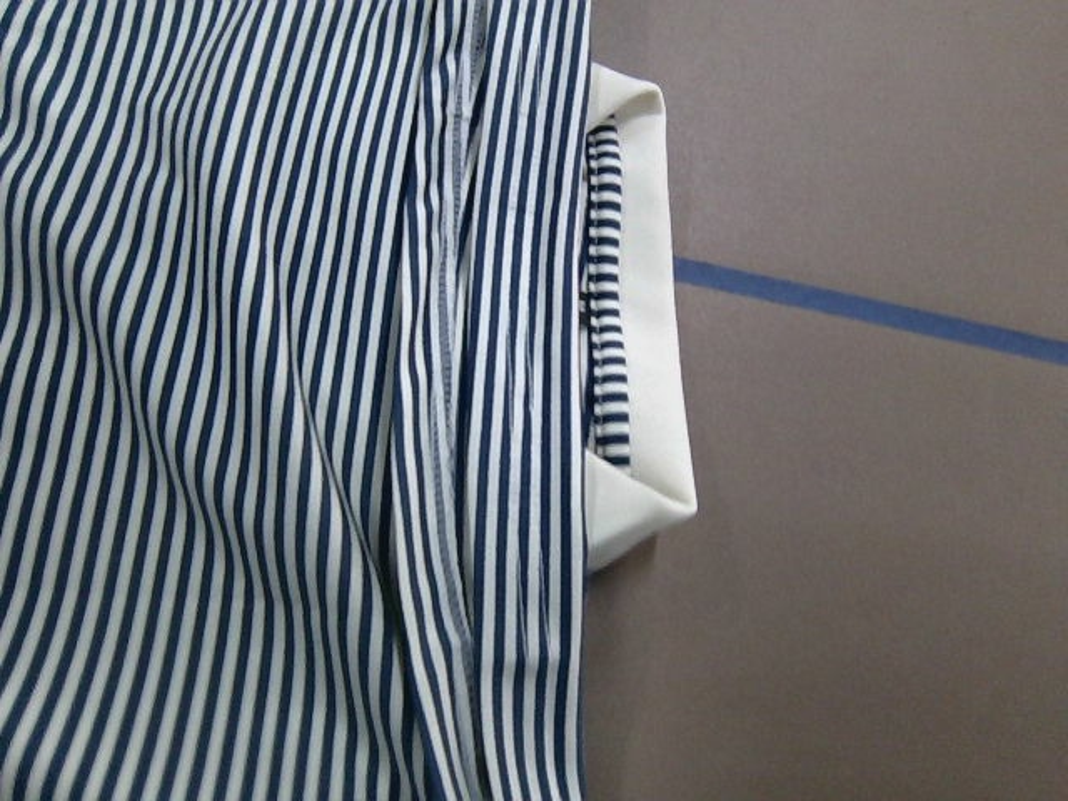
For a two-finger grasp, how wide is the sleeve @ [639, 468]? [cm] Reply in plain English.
A grasp on the sleeve @ [639, 468] requires a jaw opening of about 3.4 cm.
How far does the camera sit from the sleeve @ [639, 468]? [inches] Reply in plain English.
The sleeve @ [639, 468] appears at a camera distance of 9.3 in.
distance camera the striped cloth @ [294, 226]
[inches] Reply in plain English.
In this image, the depth of the striped cloth @ [294, 226] is roughly 9.7 in.
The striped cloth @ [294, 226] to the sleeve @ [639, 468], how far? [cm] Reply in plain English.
The striped cloth @ [294, 226] and the sleeve @ [639, 468] are 13.3 cm apart.
